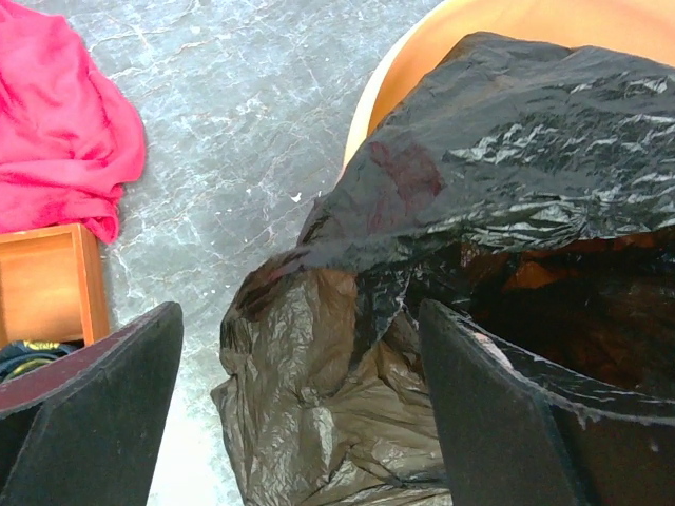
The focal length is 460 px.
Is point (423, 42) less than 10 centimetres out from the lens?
No.

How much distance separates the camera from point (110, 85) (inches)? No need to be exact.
Point (110, 85) sits about 16 inches away.

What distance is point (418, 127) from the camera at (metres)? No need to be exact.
0.15 metres from the camera.

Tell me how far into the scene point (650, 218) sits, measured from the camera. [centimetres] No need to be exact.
I'd say 13 centimetres.

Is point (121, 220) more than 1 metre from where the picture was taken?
No.

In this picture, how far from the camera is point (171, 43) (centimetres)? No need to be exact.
44 centimetres.

